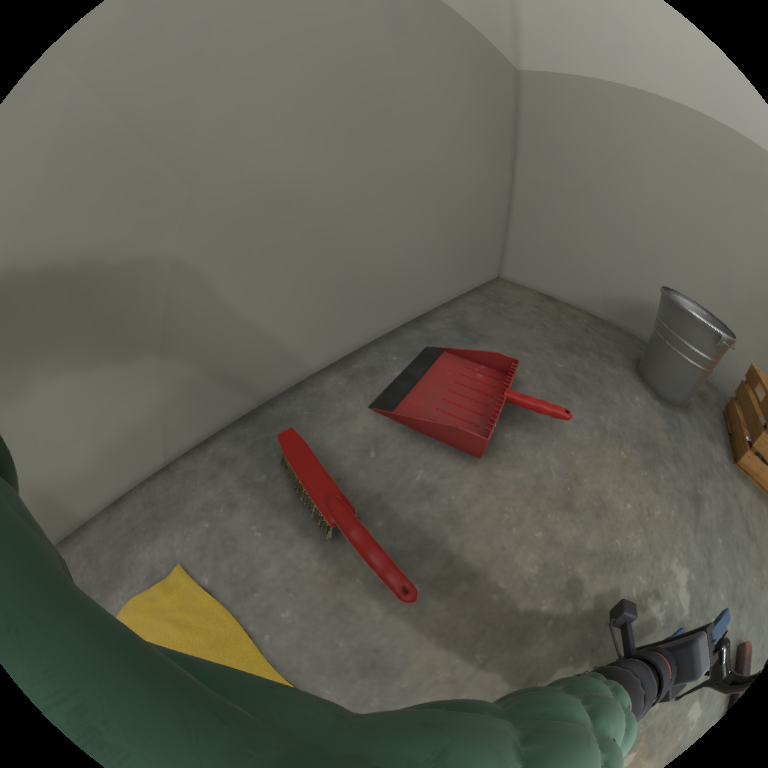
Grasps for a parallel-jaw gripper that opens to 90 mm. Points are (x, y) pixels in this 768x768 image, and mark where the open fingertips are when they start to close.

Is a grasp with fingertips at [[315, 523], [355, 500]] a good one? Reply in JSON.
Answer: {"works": true}

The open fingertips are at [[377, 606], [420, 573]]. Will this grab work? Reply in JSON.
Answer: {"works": false, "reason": "off_balance"}

